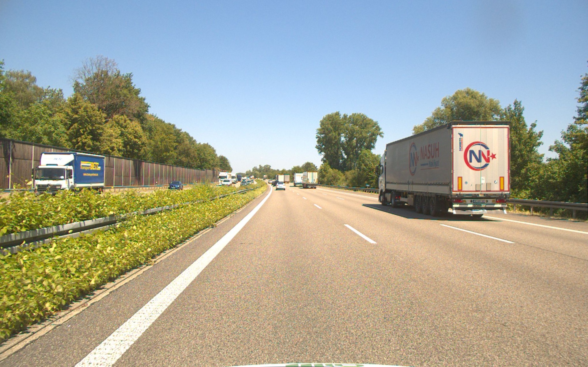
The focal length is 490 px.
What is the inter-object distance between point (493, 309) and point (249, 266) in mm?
4444

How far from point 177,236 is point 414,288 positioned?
261 inches

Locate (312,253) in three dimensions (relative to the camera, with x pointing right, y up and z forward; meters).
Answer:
(0.30, -1.53, 10.79)

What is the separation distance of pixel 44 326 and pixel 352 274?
4.78 meters

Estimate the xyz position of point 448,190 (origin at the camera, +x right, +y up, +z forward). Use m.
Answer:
(6.55, -0.44, 21.63)

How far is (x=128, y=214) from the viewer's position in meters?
12.1

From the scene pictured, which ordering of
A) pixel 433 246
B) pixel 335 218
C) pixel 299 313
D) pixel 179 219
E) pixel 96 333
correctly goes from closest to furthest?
pixel 96 333, pixel 299 313, pixel 433 246, pixel 179 219, pixel 335 218

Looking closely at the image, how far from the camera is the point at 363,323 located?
5427 millimetres

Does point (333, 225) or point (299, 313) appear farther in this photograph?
point (333, 225)

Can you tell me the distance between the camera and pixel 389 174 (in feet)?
111

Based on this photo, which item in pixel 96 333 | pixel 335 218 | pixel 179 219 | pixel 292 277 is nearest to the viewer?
pixel 96 333

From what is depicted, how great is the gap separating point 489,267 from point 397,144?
891 inches

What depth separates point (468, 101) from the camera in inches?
2880

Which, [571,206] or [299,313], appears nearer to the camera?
[299,313]

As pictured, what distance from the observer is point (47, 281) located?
5884 mm

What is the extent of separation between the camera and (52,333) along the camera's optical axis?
4.94 meters

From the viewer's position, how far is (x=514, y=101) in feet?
120

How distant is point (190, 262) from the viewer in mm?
9561

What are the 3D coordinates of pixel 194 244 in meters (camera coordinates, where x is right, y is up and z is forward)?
(-2.61, -1.52, 12.29)

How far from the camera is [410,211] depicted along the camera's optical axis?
91.7 ft

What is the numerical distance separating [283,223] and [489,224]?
788 cm

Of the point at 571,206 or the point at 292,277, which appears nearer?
the point at 292,277

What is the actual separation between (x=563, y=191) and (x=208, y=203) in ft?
67.3
